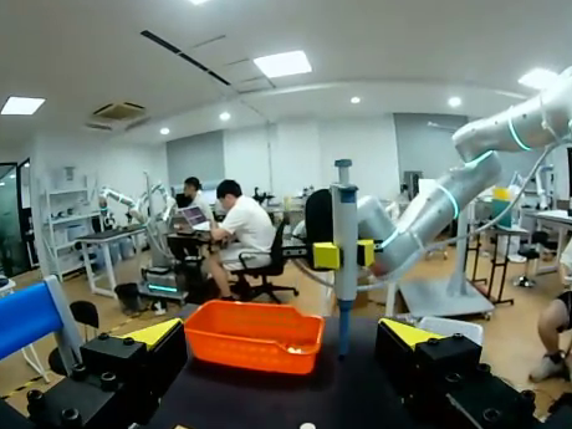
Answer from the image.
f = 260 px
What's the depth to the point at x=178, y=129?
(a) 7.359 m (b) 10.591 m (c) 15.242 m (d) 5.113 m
(d) 5.113 m
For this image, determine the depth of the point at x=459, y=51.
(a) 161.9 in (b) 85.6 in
(b) 85.6 in
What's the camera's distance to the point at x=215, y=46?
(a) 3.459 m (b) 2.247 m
(b) 2.247 m
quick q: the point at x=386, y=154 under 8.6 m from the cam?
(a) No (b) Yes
(b) Yes
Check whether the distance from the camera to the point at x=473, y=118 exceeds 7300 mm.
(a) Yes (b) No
(b) No
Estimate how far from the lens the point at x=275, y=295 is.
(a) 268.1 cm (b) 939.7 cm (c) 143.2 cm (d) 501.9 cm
(a) 268.1 cm
